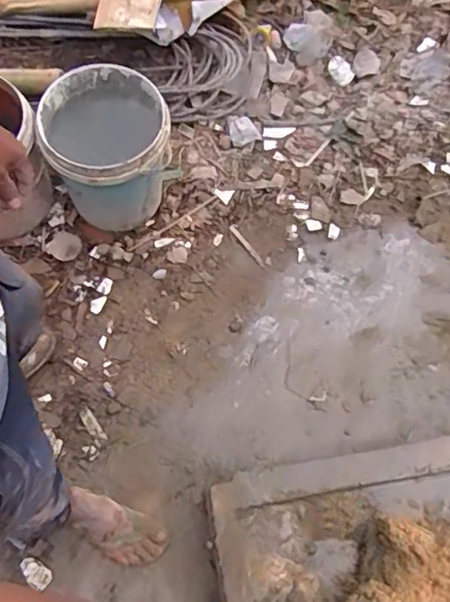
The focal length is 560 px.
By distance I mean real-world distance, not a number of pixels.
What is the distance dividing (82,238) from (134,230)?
0.150 meters

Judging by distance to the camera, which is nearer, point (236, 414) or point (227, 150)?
point (236, 414)

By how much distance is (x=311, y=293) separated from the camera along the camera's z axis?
60.27 inches

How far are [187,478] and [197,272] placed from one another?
0.536m

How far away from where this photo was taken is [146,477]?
1.342 m

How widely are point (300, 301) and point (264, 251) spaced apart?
0.566 ft

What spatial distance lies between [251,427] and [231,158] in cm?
78.9

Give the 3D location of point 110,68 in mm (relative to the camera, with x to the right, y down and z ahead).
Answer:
(-280, -567, 1356)

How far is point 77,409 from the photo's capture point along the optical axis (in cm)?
141.4

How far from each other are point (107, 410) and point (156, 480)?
21.2 centimetres

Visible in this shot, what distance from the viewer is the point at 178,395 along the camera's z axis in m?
1.414

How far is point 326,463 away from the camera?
127.9 cm

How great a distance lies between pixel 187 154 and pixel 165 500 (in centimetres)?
96.1

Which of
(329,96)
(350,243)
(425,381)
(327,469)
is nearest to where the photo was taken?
(327,469)

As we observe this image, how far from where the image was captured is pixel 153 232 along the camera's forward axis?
1.587 metres

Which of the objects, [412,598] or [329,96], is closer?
[412,598]

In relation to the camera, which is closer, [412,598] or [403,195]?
[412,598]

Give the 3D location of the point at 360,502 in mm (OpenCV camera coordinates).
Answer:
(287, 426, 1218)

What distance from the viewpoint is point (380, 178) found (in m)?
1.654

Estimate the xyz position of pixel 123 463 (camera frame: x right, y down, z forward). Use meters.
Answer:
(-0.244, 0.390, 1.363)

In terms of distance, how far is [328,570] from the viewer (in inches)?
48.19

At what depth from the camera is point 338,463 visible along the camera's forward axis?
4.186 feet

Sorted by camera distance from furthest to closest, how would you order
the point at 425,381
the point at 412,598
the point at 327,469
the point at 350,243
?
the point at 350,243 → the point at 425,381 → the point at 327,469 → the point at 412,598
